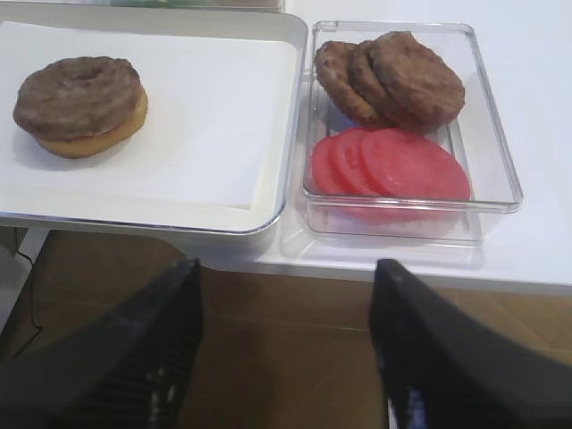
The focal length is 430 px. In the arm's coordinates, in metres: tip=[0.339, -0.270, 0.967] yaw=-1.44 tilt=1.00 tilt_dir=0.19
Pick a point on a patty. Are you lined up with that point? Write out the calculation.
Patty: at (332, 57)
Going straight down, the gripper lands at: (307, 401)
Offset right in the image ≈ 0.026 m
Offset up in the image ≈ 0.234 m
Image right, in the arm's axes = (cos(yaw), sin(yaw)) = (cos(-1.44), sin(-1.44)) = (0.130, -0.991)
Image up, in the arm's axes = (-sin(yaw), cos(yaw)) = (0.991, 0.130)
Move = offset right · image right + offset up · image up = 0.026 · (0.130, -0.991) + 0.234 · (0.991, 0.130) = (0.235, 0.005) m
Goal = tip + move = (0.339, -0.270) + (0.235, 0.005) = (0.574, -0.265) m
Distance to move = √(0.235² + 0.005²) = 0.235 m
Lined up (within 0.02 m)? 0.235 ≥ 0.02, so no
